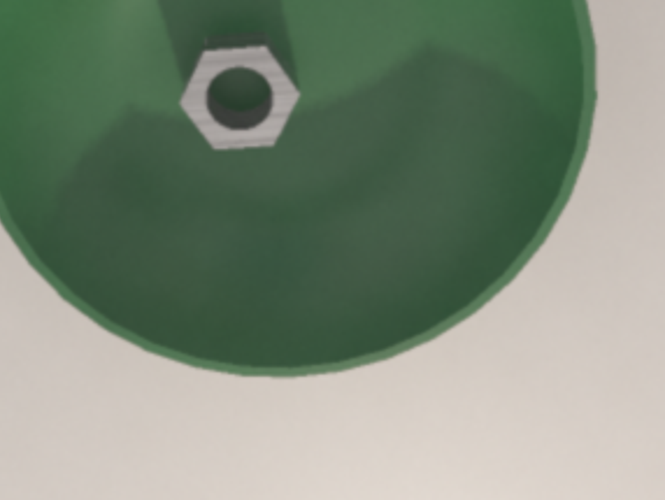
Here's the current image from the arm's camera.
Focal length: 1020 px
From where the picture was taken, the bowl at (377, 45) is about 25.6 cm away.
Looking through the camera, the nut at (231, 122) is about 25.4 cm away.
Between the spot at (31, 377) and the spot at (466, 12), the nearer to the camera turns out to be the spot at (466, 12).
